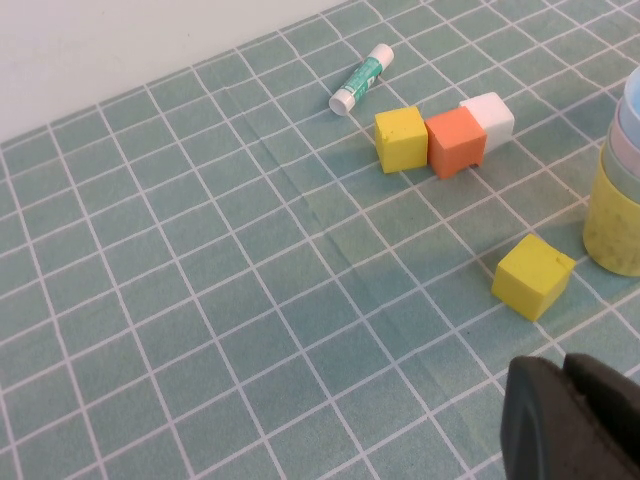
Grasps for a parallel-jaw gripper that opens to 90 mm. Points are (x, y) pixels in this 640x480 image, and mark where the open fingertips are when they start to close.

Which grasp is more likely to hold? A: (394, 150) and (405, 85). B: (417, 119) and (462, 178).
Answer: B

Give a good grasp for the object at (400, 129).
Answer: [[413, 184], [426, 115]]

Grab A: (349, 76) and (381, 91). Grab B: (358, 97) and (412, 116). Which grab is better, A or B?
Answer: A

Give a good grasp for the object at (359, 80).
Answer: [[339, 75], [390, 93]]

